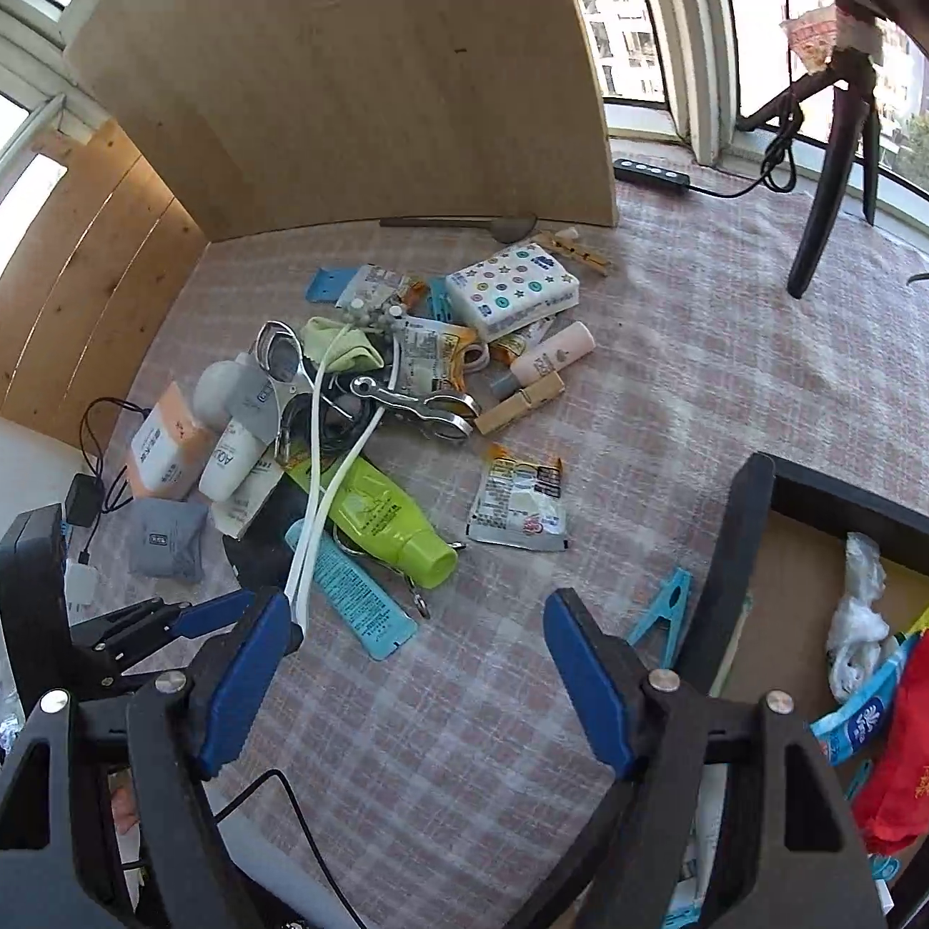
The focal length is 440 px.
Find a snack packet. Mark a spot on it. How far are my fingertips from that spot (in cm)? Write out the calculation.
Where the fingertips would meet: pixel (419, 598), depth ≈ 12.9 cm
Snack packet: pixel (518, 500), depth ≈ 24.2 cm
Ahead = object depth - fingertip depth = 24.2 - 12.9 = 11.3 cm
Right of the fingertips ≈ 5.6 cm
Down from the fingertips ≈ -2.3 cm
Total distance = √(ahead² + right² + down²) = √(11.3² + 5.6² + (-2.3)²) = 12.8 cm
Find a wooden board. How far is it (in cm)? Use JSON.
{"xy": [343, 107], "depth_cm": 26.1}
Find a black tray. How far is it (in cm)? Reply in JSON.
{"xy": [736, 572], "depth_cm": 15.1}
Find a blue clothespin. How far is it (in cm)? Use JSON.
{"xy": [673, 609], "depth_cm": 18.9}
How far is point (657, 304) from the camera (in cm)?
24.2
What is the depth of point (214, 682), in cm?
7.2
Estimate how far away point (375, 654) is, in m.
0.262
